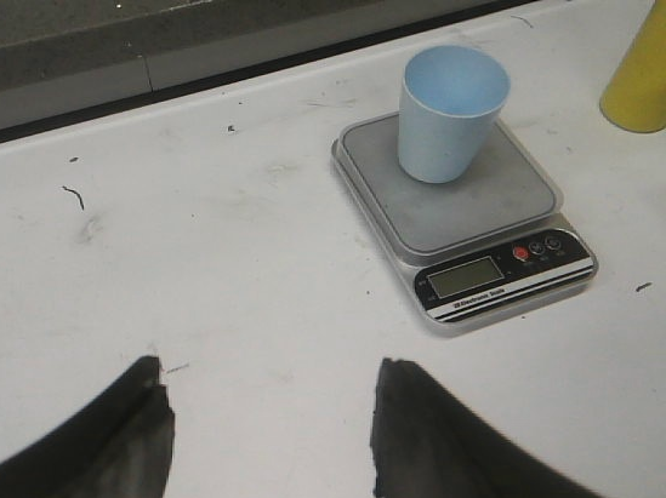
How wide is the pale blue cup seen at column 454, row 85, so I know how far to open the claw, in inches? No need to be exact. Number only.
3
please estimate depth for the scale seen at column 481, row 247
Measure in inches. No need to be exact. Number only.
18
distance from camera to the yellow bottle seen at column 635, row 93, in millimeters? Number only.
535
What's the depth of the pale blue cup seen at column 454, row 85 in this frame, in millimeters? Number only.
459
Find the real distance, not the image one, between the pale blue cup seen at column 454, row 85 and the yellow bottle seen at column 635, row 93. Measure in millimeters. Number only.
199
